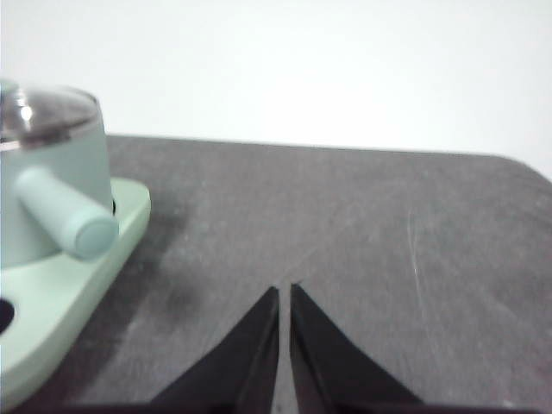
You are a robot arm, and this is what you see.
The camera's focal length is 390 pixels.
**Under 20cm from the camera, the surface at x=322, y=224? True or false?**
False.

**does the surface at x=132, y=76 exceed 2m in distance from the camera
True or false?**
False.

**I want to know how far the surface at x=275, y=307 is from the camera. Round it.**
11cm.

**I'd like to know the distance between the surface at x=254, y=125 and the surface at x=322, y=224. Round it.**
30cm.

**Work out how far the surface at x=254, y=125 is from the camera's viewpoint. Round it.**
69cm.

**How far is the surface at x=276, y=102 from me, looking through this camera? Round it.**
67cm.

